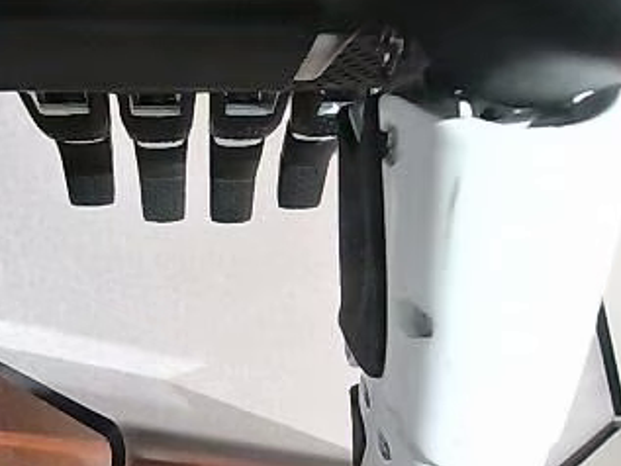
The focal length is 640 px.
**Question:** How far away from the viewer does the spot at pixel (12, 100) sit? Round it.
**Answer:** 0.64 meters.

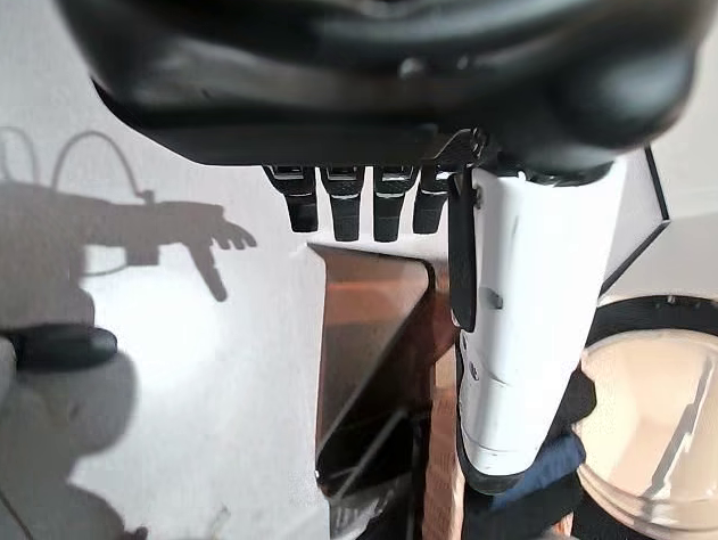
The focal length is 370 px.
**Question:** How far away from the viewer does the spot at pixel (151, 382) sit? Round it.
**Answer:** 0.56 meters.

